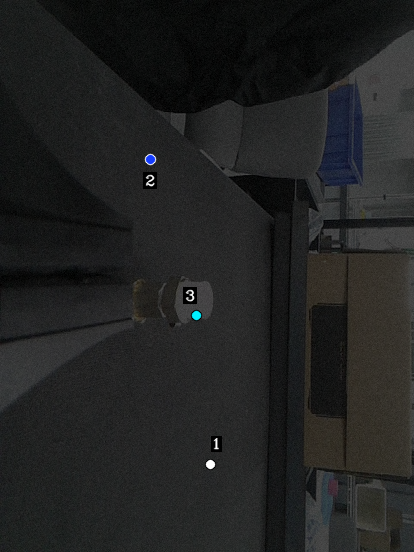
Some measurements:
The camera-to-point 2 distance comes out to 451 mm.
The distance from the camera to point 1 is 599 mm.
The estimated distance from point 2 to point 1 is 420 mm.
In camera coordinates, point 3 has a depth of 351 mm.
